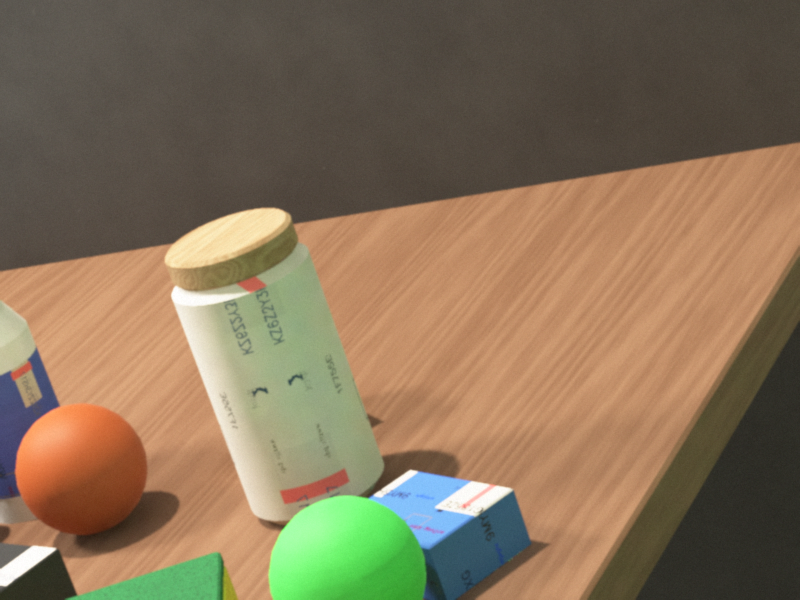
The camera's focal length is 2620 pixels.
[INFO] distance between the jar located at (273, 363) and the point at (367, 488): 0.08m
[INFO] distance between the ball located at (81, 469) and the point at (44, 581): 0.10m
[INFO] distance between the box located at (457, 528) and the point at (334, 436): 0.13m
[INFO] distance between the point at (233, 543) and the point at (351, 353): 0.22m
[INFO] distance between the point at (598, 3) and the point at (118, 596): 0.56m
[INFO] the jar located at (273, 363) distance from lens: 1.23m
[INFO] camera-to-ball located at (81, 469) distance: 1.30m
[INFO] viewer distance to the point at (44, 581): 1.21m
